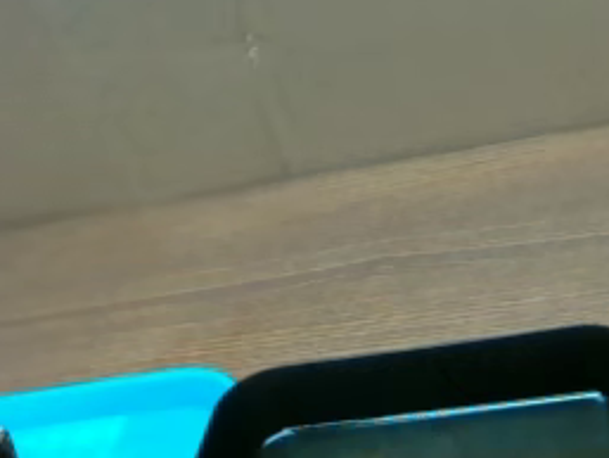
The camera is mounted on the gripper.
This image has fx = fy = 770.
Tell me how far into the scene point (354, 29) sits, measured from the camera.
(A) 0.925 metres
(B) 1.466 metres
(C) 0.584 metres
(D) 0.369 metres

(C)

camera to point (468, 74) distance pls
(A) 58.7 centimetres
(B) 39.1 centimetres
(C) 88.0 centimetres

(A)

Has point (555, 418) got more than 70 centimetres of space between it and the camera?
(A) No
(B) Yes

(A)

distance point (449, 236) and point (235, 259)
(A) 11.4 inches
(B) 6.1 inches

(B)

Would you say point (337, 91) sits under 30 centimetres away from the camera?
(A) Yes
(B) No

(B)

